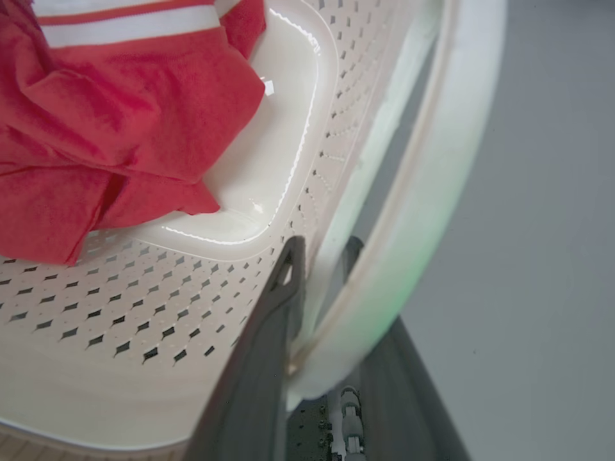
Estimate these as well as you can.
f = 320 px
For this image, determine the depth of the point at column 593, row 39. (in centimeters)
Estimated at 36.6 cm.

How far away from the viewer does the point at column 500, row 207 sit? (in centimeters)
The depth is 39.0 cm.

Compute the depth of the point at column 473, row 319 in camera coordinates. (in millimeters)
Maybe 399 mm.

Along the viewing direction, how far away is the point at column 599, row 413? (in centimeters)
Roughly 39.7 cm.

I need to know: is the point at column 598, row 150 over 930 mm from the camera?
Nope

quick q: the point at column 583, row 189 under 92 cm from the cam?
Yep

